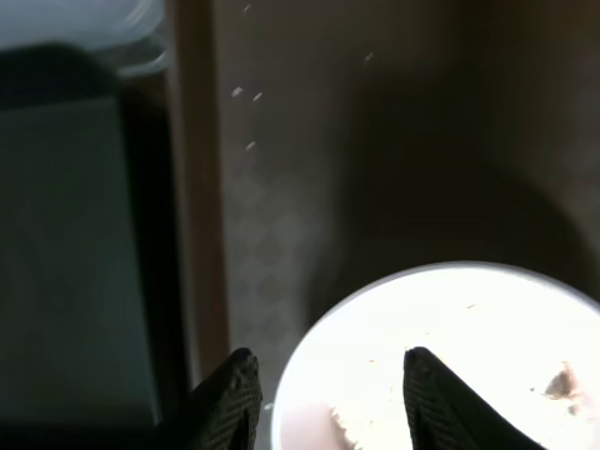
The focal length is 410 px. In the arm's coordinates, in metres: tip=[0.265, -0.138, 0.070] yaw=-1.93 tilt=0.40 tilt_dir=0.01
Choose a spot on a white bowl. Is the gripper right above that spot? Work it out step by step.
White bowl: at (539, 318)
Going straight down, the gripper lands at: (352, 290)
Error right in the picture ~ 0.070 m
Error up in the picture ~ -0.005 m
Picture right, in the arm's axes = (cos(yaw), sin(yaw)) = (cos(-1.93), sin(-1.93)) = (-0.352, -0.936)
Picture up, in the arm's axes = (-sin(yaw), cos(yaw)) = (0.936, -0.352)
Move = error right * picture right + error up * picture up = 0.070 * (-0.352, -0.936) + (-0.005) * (0.936, -0.352) = (-0.029, -0.064) m
Target = tip + move = (0.265, -0.138) + (-0.029, -0.064) = (0.236, -0.202) m
Distance to move = sqrt((-0.029)**2 + (-0.064)**2) = 0.070 m
Lined up (within 0.02 m)? 0.070 >= 0.02, so no
